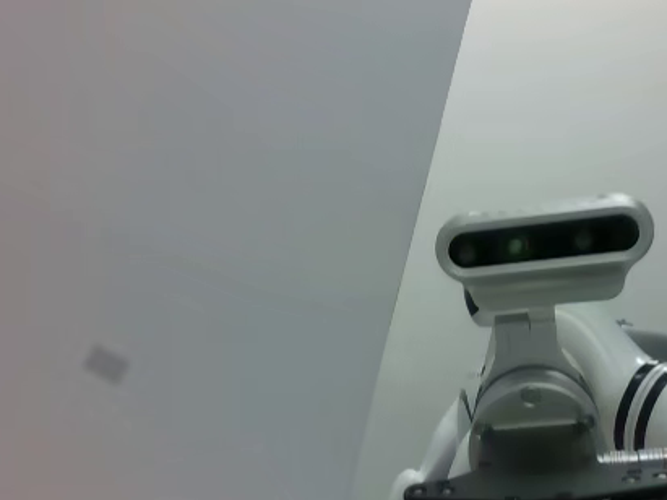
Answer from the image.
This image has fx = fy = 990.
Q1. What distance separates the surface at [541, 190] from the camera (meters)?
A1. approx. 2.788 m

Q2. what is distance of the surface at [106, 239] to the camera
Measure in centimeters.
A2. approx. 75.6 cm

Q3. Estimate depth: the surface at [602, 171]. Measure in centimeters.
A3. approx. 280.2 cm

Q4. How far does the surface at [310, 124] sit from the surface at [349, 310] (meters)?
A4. approx. 0.146 m

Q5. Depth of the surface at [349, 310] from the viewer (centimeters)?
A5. approx. 75.5 cm

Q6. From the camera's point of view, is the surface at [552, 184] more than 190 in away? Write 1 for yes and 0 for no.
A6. 0

